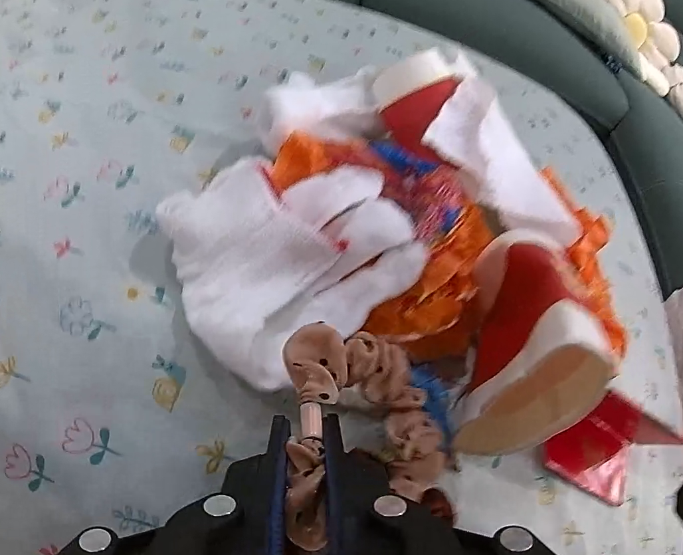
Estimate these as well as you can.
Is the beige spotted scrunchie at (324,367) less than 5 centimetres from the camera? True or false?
false
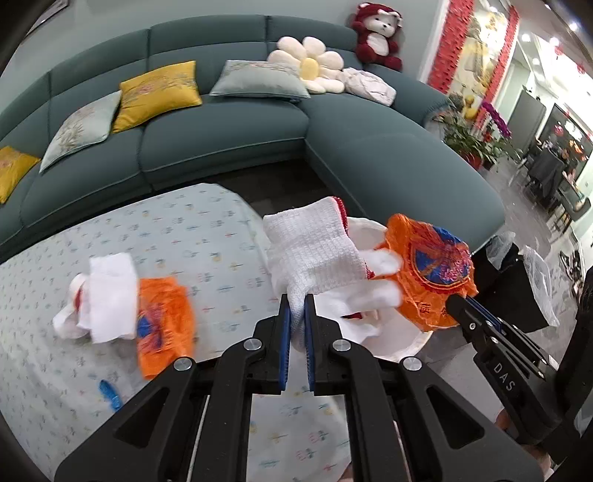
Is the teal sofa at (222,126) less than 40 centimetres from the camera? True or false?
false
